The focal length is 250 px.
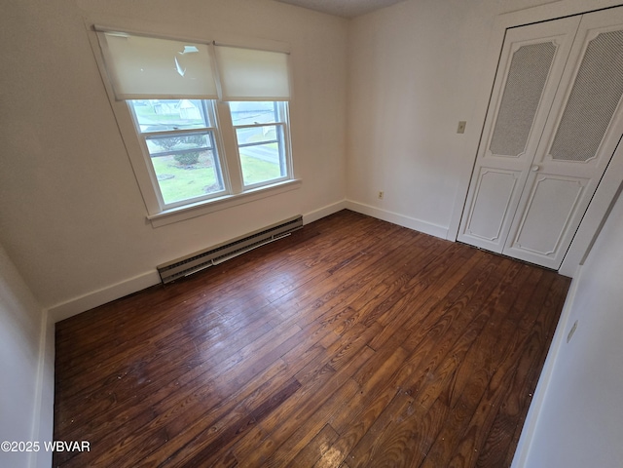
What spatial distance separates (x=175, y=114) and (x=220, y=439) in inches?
92.3

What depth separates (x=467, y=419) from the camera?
132cm

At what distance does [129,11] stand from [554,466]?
3205 millimetres

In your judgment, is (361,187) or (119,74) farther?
(361,187)

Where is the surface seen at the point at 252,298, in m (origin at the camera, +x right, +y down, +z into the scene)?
(-0.51, 0.56, 2.22)

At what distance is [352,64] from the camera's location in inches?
126

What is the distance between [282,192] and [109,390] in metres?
2.32

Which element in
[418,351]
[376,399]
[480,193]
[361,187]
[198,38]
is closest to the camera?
[376,399]

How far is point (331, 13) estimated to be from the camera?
2820 mm

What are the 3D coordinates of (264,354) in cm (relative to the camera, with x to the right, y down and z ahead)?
(-32, 81, 172)

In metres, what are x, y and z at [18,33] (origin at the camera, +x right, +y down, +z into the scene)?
(-1.72, -1.18, 1.50)

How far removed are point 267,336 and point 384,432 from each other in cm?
92

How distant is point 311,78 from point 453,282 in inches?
105

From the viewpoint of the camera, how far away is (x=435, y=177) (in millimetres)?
2920

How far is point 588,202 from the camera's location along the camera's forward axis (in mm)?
2086

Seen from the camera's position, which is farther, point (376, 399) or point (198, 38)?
point (198, 38)

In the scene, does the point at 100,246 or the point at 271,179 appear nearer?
the point at 100,246

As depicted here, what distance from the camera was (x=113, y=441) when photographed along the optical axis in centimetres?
128

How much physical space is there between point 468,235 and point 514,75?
152cm

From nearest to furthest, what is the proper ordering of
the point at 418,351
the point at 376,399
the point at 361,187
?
the point at 376,399 → the point at 418,351 → the point at 361,187

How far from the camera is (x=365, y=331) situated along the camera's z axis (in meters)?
1.84

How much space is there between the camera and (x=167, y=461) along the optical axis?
1.21 m

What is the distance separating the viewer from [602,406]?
0.69 m
